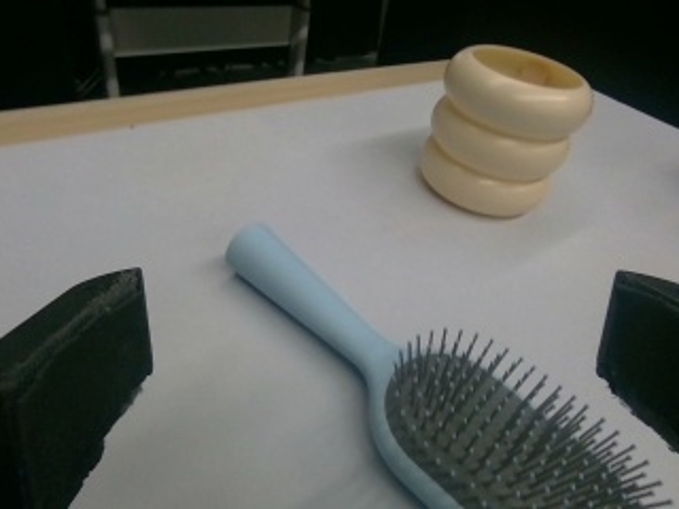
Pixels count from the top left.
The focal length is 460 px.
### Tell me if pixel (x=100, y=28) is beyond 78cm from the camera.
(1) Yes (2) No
1

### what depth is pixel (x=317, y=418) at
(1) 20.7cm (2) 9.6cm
1

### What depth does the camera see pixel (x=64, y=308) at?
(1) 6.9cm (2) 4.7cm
1

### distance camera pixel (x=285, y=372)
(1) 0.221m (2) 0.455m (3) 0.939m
1

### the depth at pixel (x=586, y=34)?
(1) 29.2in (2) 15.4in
1

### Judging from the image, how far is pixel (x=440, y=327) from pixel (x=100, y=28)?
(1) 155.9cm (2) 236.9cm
1

